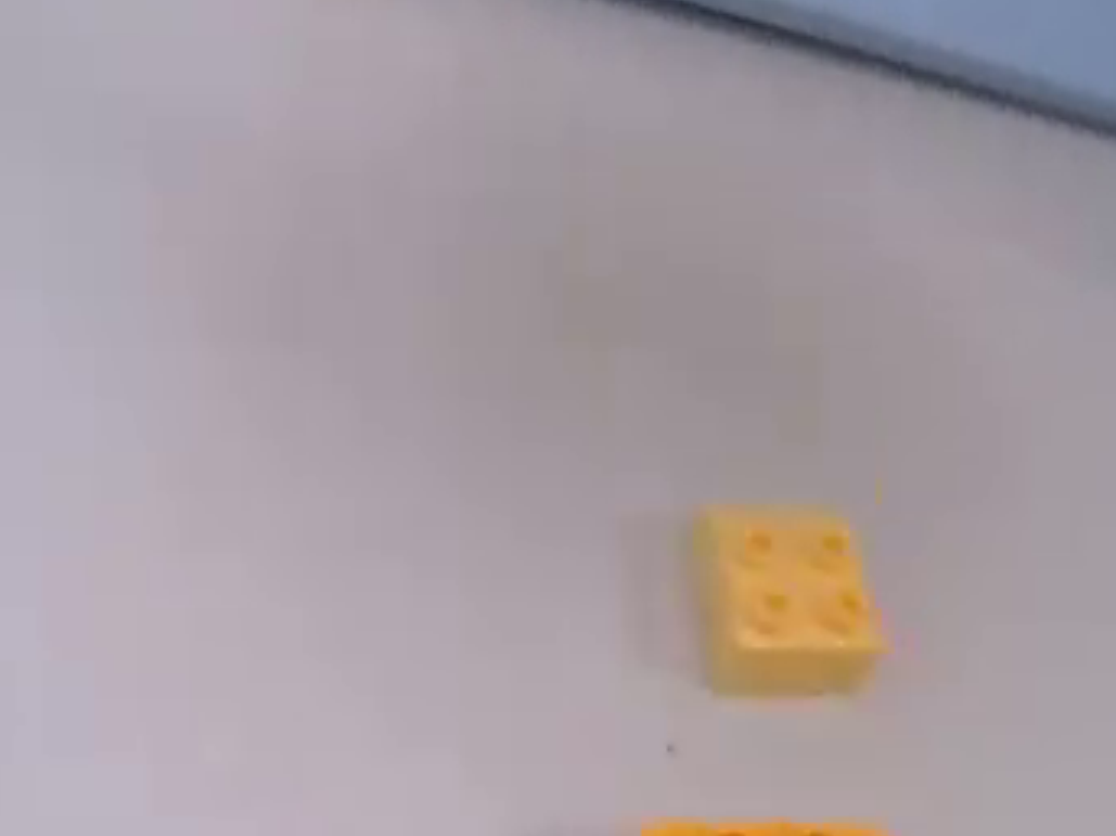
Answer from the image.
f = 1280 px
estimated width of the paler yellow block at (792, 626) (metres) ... 0.037
